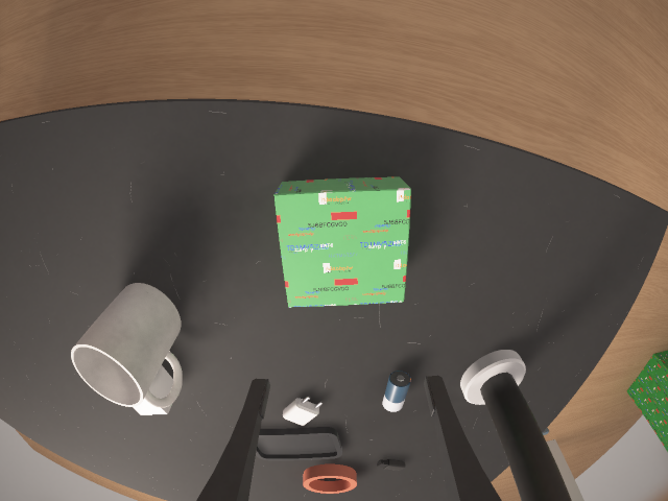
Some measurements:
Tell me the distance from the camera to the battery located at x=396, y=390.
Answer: It's 0.323 metres away.
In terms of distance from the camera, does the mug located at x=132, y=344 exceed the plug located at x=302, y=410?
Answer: no
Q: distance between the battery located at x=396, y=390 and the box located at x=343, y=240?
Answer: They're about 0.203 metres apart.
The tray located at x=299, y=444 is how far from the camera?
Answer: Its depth is about 0.411 metres.
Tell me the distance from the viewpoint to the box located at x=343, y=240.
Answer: Close to 0.225 metres.
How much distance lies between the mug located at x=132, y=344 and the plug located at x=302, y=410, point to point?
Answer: It's about 0.220 metres.
